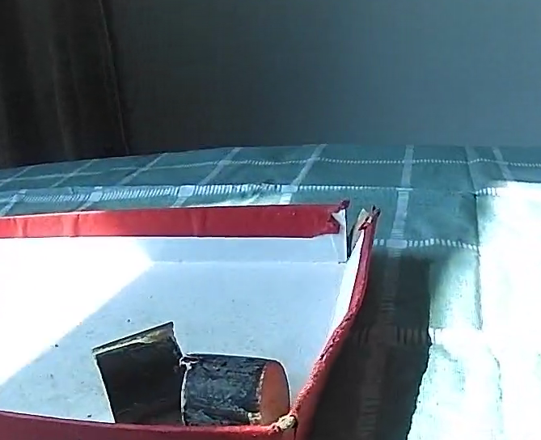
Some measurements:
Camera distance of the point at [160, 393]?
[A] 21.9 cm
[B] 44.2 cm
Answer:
[A]
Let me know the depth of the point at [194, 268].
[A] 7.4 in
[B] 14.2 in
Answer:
[B]
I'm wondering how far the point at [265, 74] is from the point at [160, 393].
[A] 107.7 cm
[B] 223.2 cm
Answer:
[A]
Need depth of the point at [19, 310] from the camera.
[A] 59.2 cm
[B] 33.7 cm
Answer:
[B]
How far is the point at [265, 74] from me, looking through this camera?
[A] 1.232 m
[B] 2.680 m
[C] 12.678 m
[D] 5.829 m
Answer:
[A]
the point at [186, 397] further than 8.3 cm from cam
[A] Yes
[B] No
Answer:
[A]
